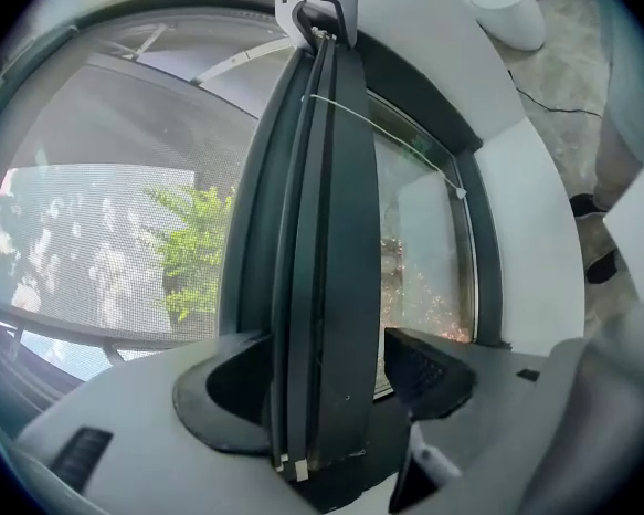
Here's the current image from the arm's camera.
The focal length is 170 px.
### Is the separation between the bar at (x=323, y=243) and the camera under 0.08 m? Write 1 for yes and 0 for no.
0

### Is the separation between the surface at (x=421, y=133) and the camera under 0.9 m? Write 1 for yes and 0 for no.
1

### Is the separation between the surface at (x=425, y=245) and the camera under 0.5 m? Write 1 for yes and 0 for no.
1

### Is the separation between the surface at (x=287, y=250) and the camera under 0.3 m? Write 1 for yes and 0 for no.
1

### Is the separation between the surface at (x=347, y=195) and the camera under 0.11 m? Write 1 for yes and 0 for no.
0

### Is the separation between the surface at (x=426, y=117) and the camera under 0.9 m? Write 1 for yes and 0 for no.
1

